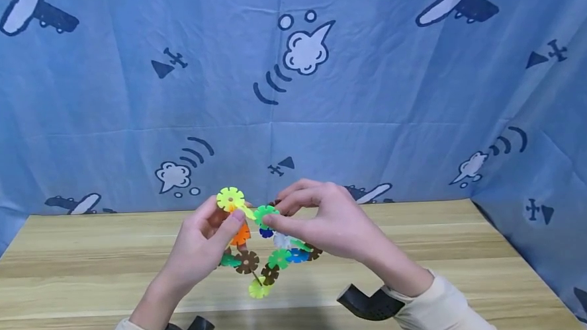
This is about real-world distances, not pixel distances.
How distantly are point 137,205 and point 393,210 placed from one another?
566mm

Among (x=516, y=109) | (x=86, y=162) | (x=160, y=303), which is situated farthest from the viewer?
(x=516, y=109)

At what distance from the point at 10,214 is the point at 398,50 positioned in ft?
2.829

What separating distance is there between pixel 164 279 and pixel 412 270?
0.812 feet

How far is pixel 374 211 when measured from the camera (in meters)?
0.735

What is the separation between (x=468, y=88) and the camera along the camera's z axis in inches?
23.65

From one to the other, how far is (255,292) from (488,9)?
0.560 m

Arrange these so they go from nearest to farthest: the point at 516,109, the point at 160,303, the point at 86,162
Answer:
the point at 160,303, the point at 86,162, the point at 516,109

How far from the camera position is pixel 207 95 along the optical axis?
52.7 cm

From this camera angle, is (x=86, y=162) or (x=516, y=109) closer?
(x=86, y=162)

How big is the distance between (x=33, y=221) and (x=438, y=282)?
74.5cm

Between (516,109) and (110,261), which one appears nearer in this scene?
(110,261)

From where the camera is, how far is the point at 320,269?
0.605 metres

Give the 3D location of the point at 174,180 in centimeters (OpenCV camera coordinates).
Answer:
(-24.7, 3.5, 63.2)

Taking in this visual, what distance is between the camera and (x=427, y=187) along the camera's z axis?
2.454ft

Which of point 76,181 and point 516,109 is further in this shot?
point 516,109

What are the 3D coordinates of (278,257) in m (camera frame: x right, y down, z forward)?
(-0.020, 0.128, 0.400)

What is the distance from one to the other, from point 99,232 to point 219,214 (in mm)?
400

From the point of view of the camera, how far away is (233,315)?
514 millimetres

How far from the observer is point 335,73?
544mm

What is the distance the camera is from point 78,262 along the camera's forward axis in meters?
0.548

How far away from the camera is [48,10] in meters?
0.399

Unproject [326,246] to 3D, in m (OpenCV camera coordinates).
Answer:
(0.031, 0.089, 0.321)
